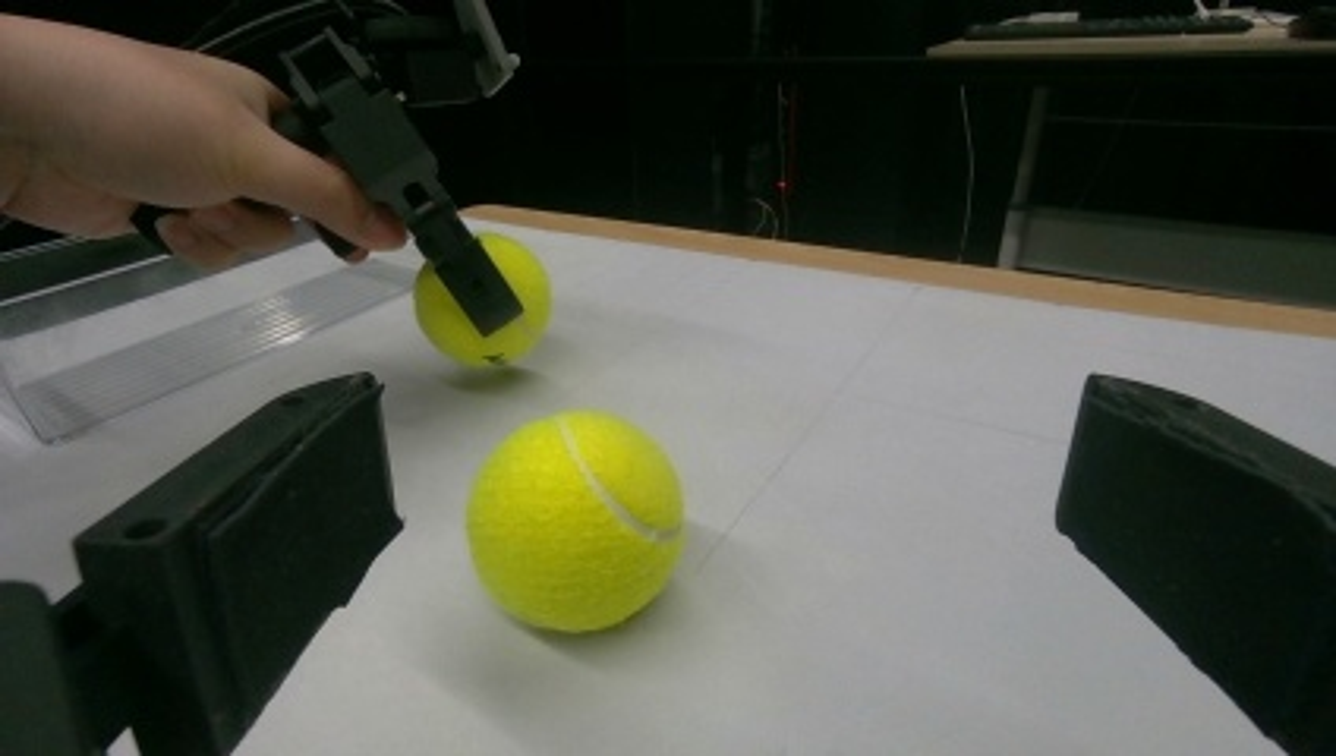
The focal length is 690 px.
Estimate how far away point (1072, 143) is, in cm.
140.8
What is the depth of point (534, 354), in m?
0.39
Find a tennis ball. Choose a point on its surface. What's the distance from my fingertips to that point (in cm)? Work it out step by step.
Where the fingertips would meet: at (721, 417), depth ≈ 11.2 cm
Tennis ball: at (578, 537), depth ≈ 18.1 cm
Ahead = object depth - fingertip depth = 18.1 - 11.2 = 6.9 cm
Right of the fingertips ≈ -3.2 cm
Down from the fingertips ≈ 3.6 cm
Distance = √(ahead² + right² + down²) = √(6.9² + (-3.2)² + 3.6²) = 8.4 cm
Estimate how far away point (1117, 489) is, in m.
0.08
